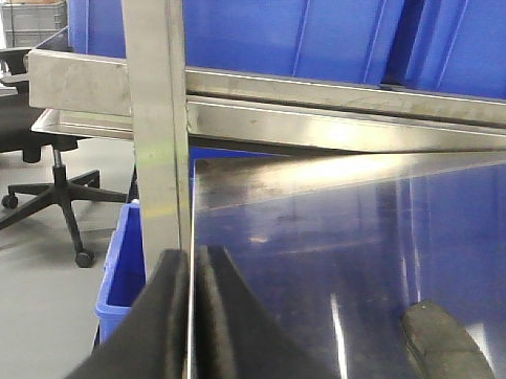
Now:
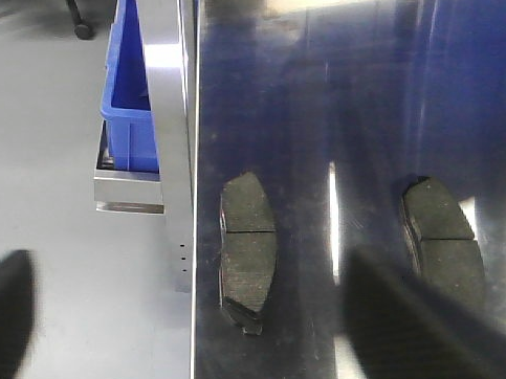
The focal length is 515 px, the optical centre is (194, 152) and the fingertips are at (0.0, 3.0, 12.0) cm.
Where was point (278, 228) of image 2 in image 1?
[278, 349]
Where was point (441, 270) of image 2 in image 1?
out of view
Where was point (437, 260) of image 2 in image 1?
[444, 370]
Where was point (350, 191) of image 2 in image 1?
[350, 317]
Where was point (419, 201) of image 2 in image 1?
[417, 319]
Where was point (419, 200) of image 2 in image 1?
[417, 318]
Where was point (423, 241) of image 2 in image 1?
[427, 354]
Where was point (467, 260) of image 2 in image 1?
[476, 369]
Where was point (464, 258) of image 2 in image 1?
[472, 367]
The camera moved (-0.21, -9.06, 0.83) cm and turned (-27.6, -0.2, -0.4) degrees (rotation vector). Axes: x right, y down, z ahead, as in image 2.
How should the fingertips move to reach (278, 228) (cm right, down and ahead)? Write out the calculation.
Same point in image 1: (278, 349)
Lens distortion: small
Corrected for the turn = (278, 349) rotated by (27.6, 0.2, 0.4) degrees = (274, 92)
Shift in y = 92 − 228 = -136 px
Pixels from centre = 92 − 152 = -60 px
Depth = (focal length × move down − pixels from centre × move ahead) / shift = (515 × (-9.06) − (-60) × 0.83) / (-136) = (-4665.9 − (-49.8)) / (-136) = -4616.1 / (-136) = 33.9 cm
Right of the camera = (x − centre x) × depth / focal length = (278 − 194) × 33.9 / 515 = 5.5 cm
Down from the camera = (y − centre y) × depth / focal length = (228 − 152) × 33.9 / 515 = 5.0 cm
Offset = (right, down, depth) − fingertips = (5.5, 5.0, 33.9) − (0.0, 3.0, 12.0) = (5.5, 2.0, 21.9) cm
If I closed now, would that point be between the fingertips? no
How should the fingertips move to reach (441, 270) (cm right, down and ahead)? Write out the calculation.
Same point in image 1: out of view, so can't triangulate
Depth by eye ≈ 30.8 cm
Right of the camera ≈ 14.6 cm
Down from the camera ≈ 7.0 cm
Offset = (right, down, depth) − fingertips = (14.6, 7.0, 30.8) − (0.0, 3.0, 12.0) = (14.6, 4.0, 18.8) cm
If I closed now, would that point be between the fingertips? no
